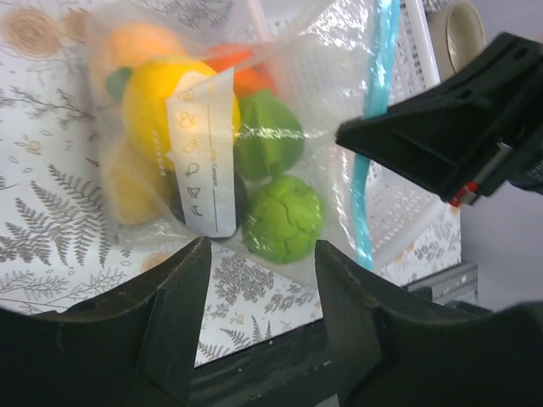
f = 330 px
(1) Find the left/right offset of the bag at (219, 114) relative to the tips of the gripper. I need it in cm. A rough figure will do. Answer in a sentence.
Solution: The arm's lateral step to align the jaws with the bag at (219, 114) is 3 centimeters to the left.
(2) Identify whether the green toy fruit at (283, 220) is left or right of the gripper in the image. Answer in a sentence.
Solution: The green toy fruit at (283, 220) lies to the gripper's right.
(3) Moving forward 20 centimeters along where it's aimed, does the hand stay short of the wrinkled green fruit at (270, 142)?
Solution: No
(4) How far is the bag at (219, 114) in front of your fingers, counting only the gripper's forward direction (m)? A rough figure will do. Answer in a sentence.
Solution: Projected onto the approach axis, the distance from the fingertips to the bag at (219, 114) comes to 0.09 meters.
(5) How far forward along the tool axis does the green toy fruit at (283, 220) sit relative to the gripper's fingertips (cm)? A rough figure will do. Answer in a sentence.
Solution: The remaining forward travel before the fingers are even with the green toy fruit at (283, 220) is 7 centimeters.
